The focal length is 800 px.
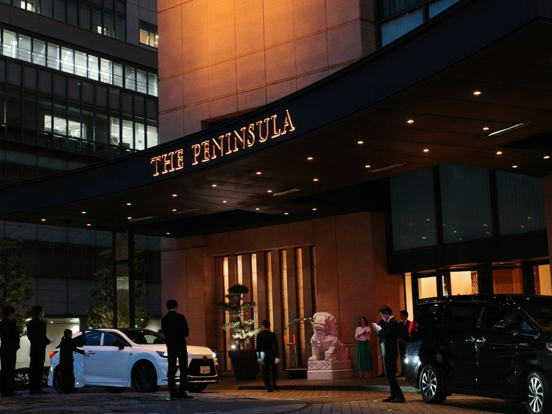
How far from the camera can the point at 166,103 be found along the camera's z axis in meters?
30.0

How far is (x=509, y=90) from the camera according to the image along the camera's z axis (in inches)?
520

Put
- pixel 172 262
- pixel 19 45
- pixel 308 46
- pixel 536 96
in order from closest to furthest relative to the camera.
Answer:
1. pixel 536 96
2. pixel 308 46
3. pixel 172 262
4. pixel 19 45

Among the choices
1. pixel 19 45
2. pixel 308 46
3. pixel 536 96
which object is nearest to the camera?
pixel 536 96

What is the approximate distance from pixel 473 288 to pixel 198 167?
8.99 metres

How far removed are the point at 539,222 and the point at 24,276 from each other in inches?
956

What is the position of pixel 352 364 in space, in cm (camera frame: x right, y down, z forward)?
(235, 487, 2455)

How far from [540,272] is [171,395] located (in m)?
11.7

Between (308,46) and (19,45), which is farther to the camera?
(19,45)

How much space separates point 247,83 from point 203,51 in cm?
264

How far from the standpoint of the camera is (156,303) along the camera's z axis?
5363 cm

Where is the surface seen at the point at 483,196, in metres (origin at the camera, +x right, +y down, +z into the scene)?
(5.92, -0.30, 22.64)

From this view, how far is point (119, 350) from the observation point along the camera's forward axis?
19200mm

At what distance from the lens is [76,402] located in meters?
13.3

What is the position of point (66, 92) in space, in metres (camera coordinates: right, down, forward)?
(-12.93, -7.07, 49.24)

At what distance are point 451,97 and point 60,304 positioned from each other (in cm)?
3773

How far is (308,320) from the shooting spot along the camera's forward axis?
2675 cm

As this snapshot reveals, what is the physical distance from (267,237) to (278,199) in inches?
221

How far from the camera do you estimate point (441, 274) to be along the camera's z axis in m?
23.6

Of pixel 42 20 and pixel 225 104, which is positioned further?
pixel 42 20

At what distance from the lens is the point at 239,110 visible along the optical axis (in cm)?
2725

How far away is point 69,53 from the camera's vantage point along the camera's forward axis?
50.3 meters

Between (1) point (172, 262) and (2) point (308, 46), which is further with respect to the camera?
(1) point (172, 262)
